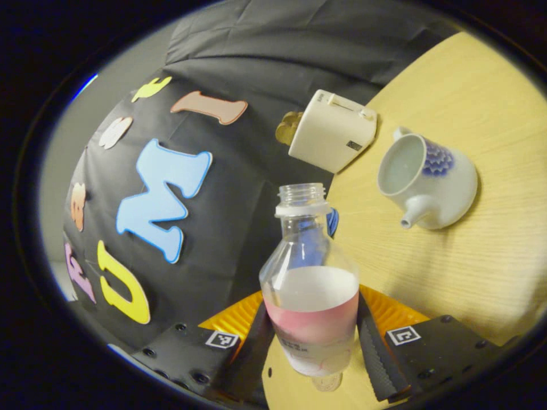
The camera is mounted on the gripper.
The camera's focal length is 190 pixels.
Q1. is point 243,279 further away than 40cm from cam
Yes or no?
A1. Yes.

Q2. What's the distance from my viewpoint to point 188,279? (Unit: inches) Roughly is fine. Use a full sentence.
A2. In camera coordinates, point 188,279 has a depth of 20in.

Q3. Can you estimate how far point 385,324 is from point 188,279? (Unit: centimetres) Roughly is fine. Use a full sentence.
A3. Between point 188,279 and point 385,324, the distance is 58cm.

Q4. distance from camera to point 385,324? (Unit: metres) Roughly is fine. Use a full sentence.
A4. Point 385,324 sits 0.07m from the camera.

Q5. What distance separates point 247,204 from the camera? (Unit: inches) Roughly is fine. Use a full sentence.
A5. In camera coordinates, point 247,204 has a depth of 22in.

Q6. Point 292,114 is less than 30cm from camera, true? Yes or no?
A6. No.

